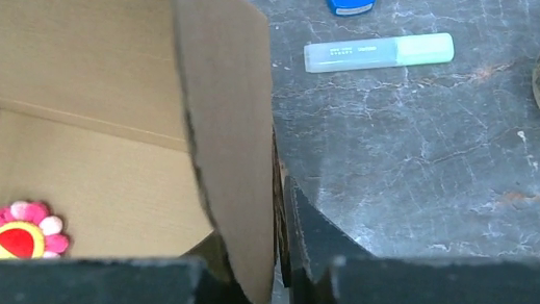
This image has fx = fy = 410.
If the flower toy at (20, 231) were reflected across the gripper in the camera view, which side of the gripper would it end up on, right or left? right
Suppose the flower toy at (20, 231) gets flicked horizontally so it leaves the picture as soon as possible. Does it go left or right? left
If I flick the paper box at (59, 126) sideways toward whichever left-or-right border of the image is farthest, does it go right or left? right
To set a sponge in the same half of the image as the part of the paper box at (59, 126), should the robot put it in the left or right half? left
